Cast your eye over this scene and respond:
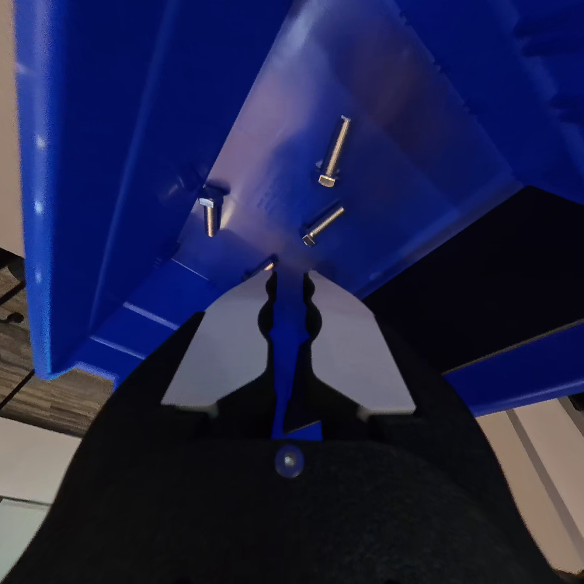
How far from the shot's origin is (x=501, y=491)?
0.049 m

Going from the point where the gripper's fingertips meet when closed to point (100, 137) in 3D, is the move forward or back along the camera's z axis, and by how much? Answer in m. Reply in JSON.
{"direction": "back", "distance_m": 0.088}

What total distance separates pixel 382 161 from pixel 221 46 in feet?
0.295

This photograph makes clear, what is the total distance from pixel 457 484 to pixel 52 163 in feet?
0.346

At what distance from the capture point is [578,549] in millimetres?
972

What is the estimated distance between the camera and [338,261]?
0.176m

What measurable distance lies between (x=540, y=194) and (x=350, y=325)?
4.37 inches

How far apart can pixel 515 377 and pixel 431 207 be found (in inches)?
6.21

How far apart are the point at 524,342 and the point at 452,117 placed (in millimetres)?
104

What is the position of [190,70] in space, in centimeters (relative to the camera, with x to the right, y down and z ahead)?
(-2.8, -6.1, 6.8)

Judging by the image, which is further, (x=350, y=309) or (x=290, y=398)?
(x=290, y=398)

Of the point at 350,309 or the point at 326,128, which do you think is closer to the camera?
the point at 350,309

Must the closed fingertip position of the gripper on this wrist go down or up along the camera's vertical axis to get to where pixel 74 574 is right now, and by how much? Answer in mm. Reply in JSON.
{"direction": "down", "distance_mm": 52}

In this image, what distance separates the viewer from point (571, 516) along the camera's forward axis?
1.006 meters

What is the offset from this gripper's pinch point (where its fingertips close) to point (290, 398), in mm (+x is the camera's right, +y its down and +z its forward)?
(-1, 92, 46)

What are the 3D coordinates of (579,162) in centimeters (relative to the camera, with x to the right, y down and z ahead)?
(9.7, -4.4, 8.3)

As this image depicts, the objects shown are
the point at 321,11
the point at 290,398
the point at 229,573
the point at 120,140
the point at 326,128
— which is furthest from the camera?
the point at 290,398

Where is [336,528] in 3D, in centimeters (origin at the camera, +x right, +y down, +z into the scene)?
(0.7, 4.0, 4.1)

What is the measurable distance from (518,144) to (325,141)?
0.274ft

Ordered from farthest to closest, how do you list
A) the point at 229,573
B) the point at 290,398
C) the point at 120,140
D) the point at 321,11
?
1. the point at 290,398
2. the point at 321,11
3. the point at 120,140
4. the point at 229,573

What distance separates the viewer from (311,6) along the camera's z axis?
3.78 inches

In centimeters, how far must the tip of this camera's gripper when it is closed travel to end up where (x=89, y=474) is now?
11.2

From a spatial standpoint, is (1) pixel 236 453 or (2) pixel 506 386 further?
(2) pixel 506 386

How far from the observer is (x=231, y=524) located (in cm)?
4.1

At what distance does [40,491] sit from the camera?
113.63 inches

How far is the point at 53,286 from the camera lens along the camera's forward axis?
7.9cm

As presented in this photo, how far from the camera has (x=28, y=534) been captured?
9.006ft
